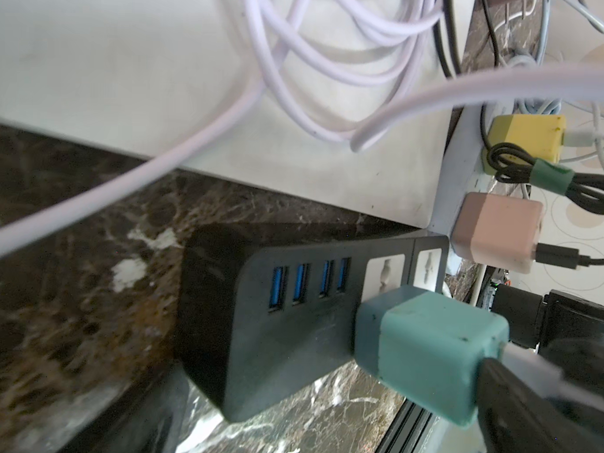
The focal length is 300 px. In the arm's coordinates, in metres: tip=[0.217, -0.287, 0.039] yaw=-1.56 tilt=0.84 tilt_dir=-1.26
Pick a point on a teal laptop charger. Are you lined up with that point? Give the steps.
Teal laptop charger: pixel (428, 355)
Where the gripper would land if it went straight down: (305, 358)
Offset right in the image ≈ 0.025 m
Offset up in the image ≈ 0.004 m
Image right, in the arm's axes = (cos(yaw), sin(yaw)) = (cos(-1.56), sin(-1.56)) = (0.011, -1.000)
Image up, in the arm's axes = (-sin(yaw), cos(yaw)) = (1.000, 0.011)
Move = offset right × image right + offset up × image up = 0.025 × (0.011, -1.000) + 0.004 × (1.000, 0.011) = (0.004, -0.025) m
Target = tip + move = (0.217, -0.287) + (0.004, -0.025) = (0.221, -0.312) m
Length of the move = √(0.004² + (-0.025)²) = 0.025 m
Lined up (within 0.02 m)? 0.025 ≥ 0.02, so no
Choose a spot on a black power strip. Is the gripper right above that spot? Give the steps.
Black power strip: pixel (273, 332)
Where the gripper would land if it went straight down: (305, 358)
Offset right in the image ≈ -0.013 m
Offset up in the image ≈ 0.016 m
Image right, in the arm's axes = (cos(yaw), sin(yaw)) = (cos(-1.56), sin(-1.56)) = (0.011, -1.000)
Image up, in the arm's axes = (-sin(yaw), cos(yaw)) = (1.000, 0.011)
Move = offset right × image right + offset up × image up = -0.013 × (0.011, -1.000) + 0.016 × (1.000, 0.011) = (0.016, 0.013) m
Target = tip + move = (0.217, -0.287) + (0.016, 0.013) = (0.233, -0.274) m
Length of the move = √(0.016² + 0.013²) = 0.021 m
Lined up (within 0.02 m)? 0.021 ≥ 0.02, so no
